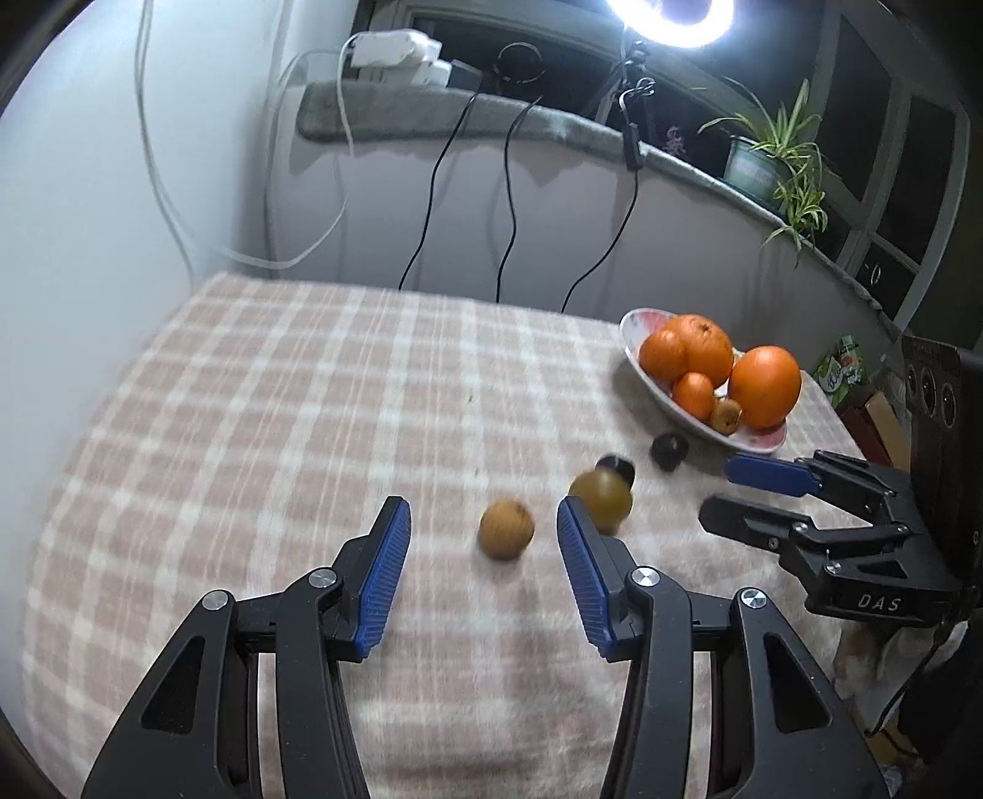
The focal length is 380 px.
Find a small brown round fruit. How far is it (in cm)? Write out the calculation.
Location: (507, 528)
Opposite edges: (506, 499), (506, 559)
Size in the image = 559 - 499 = 60 px
Physical size ≈ 2.7 cm
Distance = focal length · physical size / size in the image = 380 · 2.7 / 60 = 17.1 cm
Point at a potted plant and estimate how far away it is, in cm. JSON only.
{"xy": [762, 159], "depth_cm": 40.9}
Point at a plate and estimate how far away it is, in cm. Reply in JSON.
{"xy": [639, 322], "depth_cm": 31.6}
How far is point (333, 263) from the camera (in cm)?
46.6
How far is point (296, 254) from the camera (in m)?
0.447
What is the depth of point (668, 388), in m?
0.263
